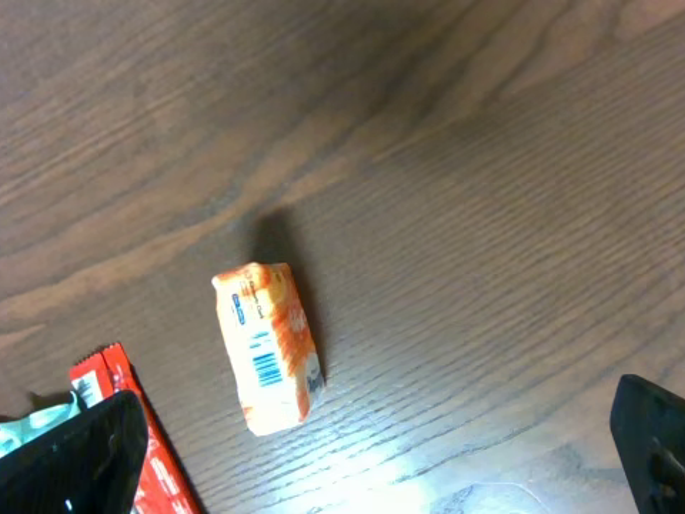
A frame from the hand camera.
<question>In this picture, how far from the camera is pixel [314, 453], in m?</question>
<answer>0.256</answer>
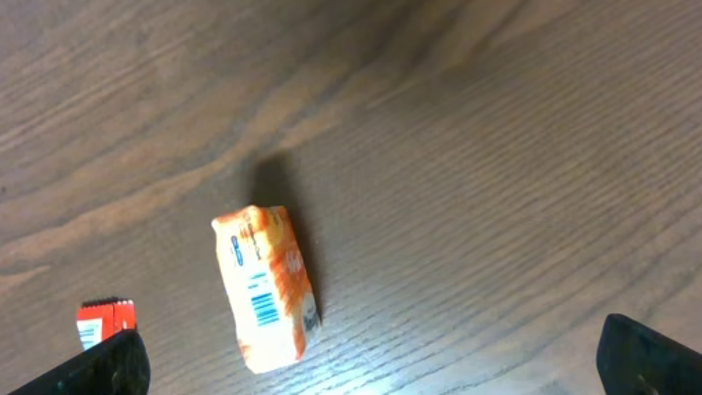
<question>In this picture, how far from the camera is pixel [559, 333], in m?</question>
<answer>0.241</answer>
